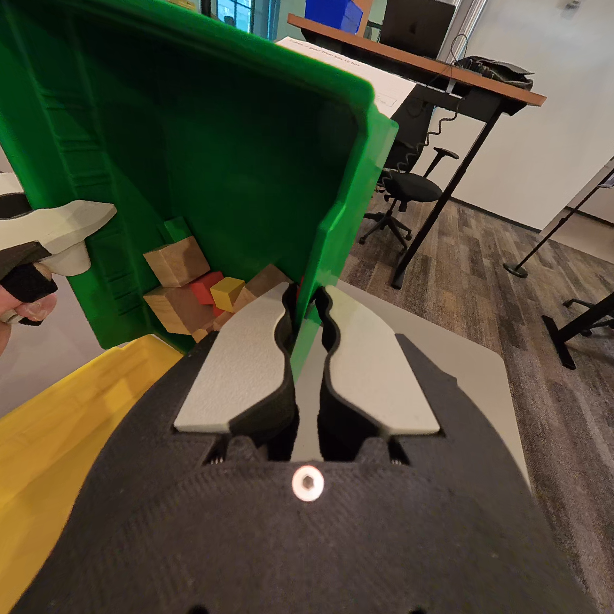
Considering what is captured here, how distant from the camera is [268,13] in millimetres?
4119

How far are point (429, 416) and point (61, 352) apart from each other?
0.517 metres

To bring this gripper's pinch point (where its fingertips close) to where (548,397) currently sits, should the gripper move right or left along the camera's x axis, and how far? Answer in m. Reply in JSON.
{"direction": "right", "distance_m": 1.443}

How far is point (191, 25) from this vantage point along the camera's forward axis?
83 millimetres

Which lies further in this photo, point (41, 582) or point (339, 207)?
point (339, 207)

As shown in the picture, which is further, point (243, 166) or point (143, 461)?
point (243, 166)

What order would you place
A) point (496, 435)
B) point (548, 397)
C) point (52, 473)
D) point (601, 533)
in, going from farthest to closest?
point (548, 397) → point (601, 533) → point (52, 473) → point (496, 435)

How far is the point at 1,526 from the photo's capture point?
0.256 m

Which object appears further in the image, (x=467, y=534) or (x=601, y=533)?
(x=601, y=533)

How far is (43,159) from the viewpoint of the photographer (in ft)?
0.542

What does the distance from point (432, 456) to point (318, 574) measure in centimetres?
3.3

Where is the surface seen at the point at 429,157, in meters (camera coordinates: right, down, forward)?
(1.749, -2.122, 3.664)

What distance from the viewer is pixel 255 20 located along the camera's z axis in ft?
13.777

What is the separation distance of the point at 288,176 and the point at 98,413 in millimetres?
367

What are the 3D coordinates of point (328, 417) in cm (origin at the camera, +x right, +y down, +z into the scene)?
(0.6, 3.1, 7.3)

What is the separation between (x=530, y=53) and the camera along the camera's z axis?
288.3cm

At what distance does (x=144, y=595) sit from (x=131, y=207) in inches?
9.96

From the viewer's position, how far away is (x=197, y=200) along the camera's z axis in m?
0.225

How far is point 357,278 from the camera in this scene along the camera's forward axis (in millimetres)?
1946

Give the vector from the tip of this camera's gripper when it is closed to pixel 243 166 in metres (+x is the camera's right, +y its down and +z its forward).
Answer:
(-0.047, -0.093, 0.044)

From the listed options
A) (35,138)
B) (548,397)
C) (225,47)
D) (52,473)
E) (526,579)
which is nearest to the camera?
(526,579)

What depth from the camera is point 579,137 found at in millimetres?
3096

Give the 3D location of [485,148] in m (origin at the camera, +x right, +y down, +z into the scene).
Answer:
(2.396, -2.130, 3.456)

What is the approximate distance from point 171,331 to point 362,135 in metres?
0.253

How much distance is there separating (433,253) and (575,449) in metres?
1.782

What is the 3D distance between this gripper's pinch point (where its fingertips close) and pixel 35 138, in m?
0.192

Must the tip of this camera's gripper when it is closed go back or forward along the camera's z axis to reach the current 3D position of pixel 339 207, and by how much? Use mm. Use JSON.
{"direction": "back", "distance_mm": 47}
